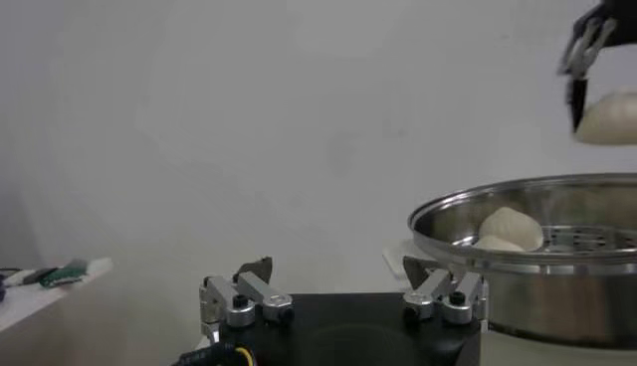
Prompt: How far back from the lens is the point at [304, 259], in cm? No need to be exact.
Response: 68 centimetres

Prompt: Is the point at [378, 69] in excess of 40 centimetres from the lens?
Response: yep

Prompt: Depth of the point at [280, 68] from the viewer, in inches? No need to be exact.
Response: 25 inches

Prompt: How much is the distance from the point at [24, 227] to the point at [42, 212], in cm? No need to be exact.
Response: 5 centimetres

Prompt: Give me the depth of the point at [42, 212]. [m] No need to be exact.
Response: 0.68 metres

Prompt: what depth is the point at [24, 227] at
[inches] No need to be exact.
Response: 27 inches

